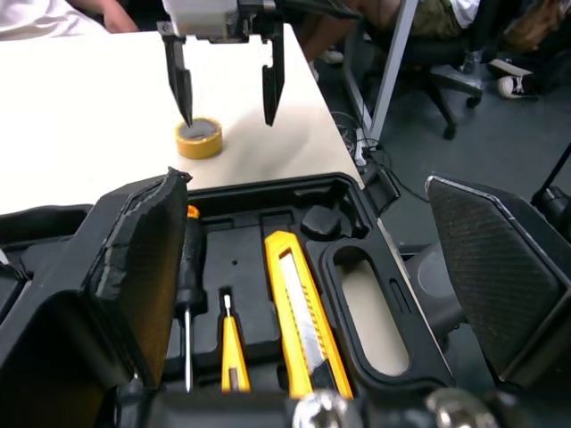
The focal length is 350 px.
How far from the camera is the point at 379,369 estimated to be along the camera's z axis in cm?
20.7

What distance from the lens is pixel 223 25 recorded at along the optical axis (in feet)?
0.754

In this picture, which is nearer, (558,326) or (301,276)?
(558,326)

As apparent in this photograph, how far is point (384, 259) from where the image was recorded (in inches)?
9.88

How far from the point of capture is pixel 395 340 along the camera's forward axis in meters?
0.221

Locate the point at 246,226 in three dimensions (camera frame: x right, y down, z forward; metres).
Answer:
(-0.032, 0.010, 0.286)

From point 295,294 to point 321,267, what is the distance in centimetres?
2.9

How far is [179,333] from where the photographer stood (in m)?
0.215

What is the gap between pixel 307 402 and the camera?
0.047 m

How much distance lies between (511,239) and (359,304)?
18.6 cm

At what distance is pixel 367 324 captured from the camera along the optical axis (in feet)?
0.758

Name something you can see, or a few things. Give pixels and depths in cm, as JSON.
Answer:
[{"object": "knife", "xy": [298, 312], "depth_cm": 22.9}]

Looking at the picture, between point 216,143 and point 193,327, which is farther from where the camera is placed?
point 216,143

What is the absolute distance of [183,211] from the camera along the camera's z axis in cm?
9.2

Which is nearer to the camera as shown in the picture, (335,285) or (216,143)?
(335,285)

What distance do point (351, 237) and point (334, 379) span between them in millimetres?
114

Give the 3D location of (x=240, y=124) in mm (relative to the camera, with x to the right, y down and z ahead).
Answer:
(-55, -109, 430)

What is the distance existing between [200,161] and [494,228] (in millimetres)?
335
